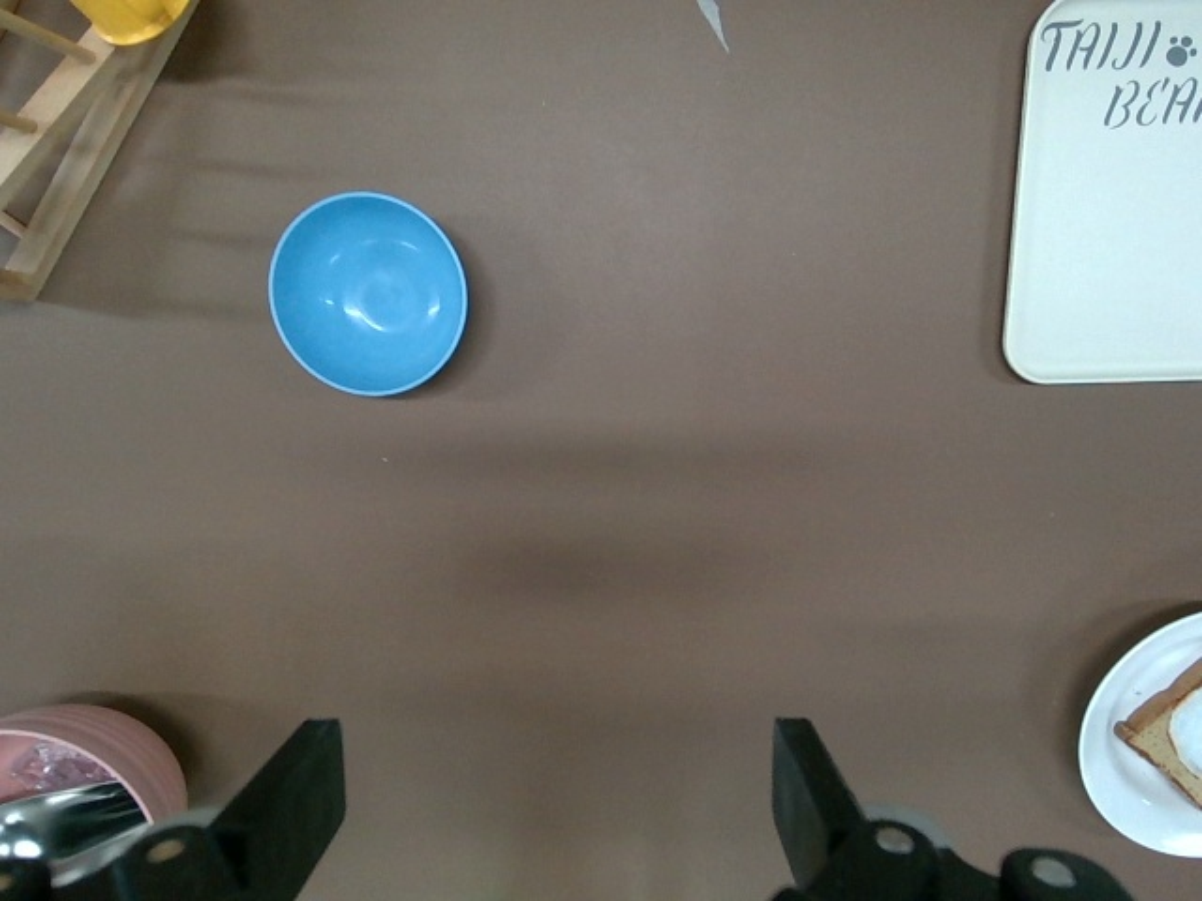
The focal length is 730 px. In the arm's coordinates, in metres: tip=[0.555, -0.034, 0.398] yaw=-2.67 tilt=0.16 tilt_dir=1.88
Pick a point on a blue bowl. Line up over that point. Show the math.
Blue bowl: at (365, 282)
Going straight down, the gripper lands at: (607, 410)
Gap right in the image ≈ -0.175 m
Gap up in the image ≈ 0.099 m
Image right, in the arm's axes = (cos(yaw), sin(yaw)) = (cos(-2.67), sin(-2.67)) = (-0.891, -0.454)
Image up, in the arm's axes = (-sin(yaw), cos(yaw)) = (0.454, -0.891)
Move = gap right * image right + gap up * image up = -0.175 * (-0.891, -0.454) + 0.099 * (0.454, -0.891) = (0.201, -0.009) m
Target = tip + move = (0.555, -0.034) + (0.201, -0.009) = (0.756, -0.043) m
Distance to move = sqrt(0.201^2 + (-0.009)^2) = 0.201 m
Lined up before the move (within 0.02 m)? 0.201 >= 0.02, so no
